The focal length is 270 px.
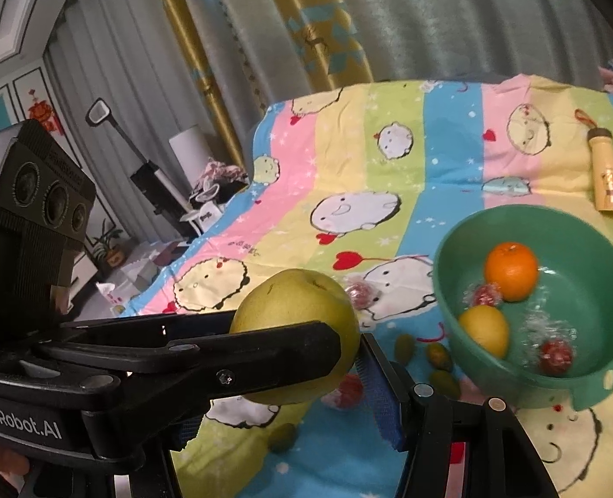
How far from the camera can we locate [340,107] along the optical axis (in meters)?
0.534

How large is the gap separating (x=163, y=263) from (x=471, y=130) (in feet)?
3.619

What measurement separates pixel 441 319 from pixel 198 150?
45.95 inches

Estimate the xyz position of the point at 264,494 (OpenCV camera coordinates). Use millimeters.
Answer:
(-29, 191, 142)

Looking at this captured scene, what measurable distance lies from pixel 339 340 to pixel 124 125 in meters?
1.901

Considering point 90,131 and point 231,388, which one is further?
point 90,131

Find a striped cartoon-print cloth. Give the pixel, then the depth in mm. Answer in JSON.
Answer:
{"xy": [442, 153], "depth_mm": 444}

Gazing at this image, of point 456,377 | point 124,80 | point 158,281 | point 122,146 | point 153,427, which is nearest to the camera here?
point 153,427

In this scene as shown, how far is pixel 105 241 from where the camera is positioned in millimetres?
1887

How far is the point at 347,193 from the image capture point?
53.0cm

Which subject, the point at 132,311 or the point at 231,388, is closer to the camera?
the point at 231,388

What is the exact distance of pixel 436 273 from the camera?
19.6 centimetres

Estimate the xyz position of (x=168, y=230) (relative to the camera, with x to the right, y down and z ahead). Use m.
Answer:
(-0.975, -0.143, 1.737)

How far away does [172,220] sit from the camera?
4.370 feet

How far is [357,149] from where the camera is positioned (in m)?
0.535

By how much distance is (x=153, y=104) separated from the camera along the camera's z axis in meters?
1.156

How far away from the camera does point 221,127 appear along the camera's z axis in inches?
44.37

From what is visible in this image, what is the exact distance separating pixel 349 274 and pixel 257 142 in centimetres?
47.5
